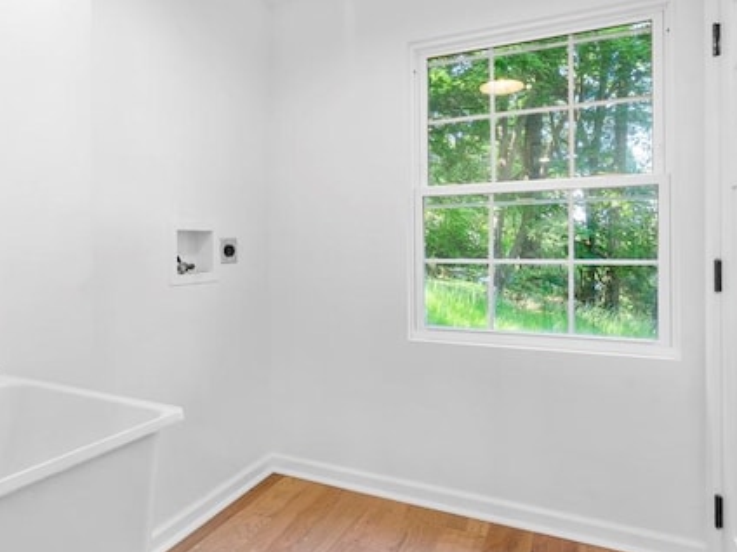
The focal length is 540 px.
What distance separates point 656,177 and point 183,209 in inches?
73.5

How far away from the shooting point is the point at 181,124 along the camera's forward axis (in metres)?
2.17

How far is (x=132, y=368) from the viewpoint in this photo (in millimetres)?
1957

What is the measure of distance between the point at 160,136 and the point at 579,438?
205 cm

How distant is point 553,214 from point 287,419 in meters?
1.62

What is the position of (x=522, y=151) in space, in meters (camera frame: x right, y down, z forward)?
(0.65, -0.53, 2.31)

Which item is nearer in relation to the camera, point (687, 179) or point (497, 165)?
point (687, 179)

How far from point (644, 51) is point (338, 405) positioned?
2014mm

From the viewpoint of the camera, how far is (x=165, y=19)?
6.80 ft

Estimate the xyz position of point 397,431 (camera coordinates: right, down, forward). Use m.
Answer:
(0.13, 0.72, 2.52)

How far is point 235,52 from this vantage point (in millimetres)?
2465

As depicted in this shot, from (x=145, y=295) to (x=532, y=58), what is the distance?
1.87 m

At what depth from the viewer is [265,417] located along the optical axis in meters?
2.76

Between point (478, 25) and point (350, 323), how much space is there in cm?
146

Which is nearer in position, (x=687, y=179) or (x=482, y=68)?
(x=687, y=179)

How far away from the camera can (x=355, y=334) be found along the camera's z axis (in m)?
2.59

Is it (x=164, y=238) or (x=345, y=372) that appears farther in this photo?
(x=345, y=372)

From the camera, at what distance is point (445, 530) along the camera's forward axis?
225 centimetres

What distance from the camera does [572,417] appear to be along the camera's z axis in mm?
2210

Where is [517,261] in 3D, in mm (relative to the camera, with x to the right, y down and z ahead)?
(634, -65, 2341)

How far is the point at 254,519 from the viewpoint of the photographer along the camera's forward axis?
2310mm
